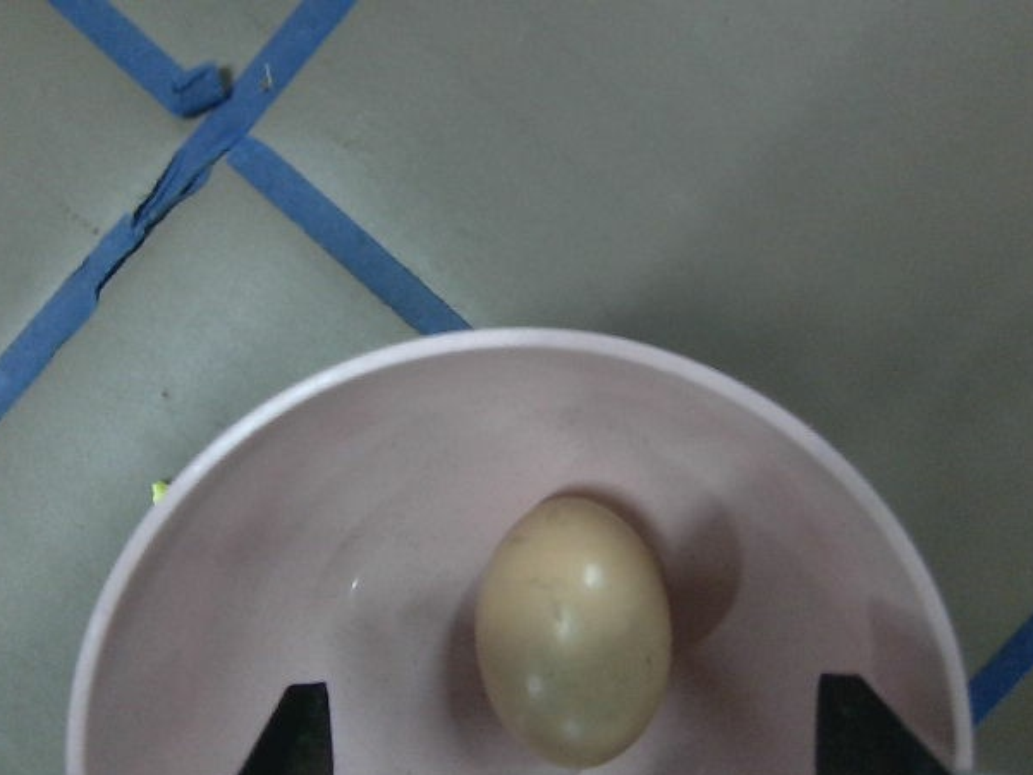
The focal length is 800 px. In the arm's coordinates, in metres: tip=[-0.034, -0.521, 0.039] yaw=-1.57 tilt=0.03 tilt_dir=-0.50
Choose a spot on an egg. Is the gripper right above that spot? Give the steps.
Egg: at (573, 605)
Spot straight below the gripper: (568, 700)
Error right in the picture ≈ 0.002 m
Error up in the picture ≈ 0.019 m
Picture right, in the arm's axes = (cos(yaw), sin(yaw)) = (cos(-1.57), sin(-1.57)) = (0.001, -1.000)
Picture up, in the arm's axes = (-sin(yaw), cos(yaw)) = (1.000, 0.001)
Move = error right · picture right + error up · picture up = 0.002 · (0.001, -1.000) + 0.019 · (1.000, 0.001) = (0.019, -0.002) m
Goal = tip + move = (-0.034, -0.521) + (0.019, -0.002) = (-0.015, -0.523) m
Length of the move = √(0.019² + (-0.002)²) = 0.019 m
Lined up (within 0.02 m)? 0.019 < 0.02, so yes
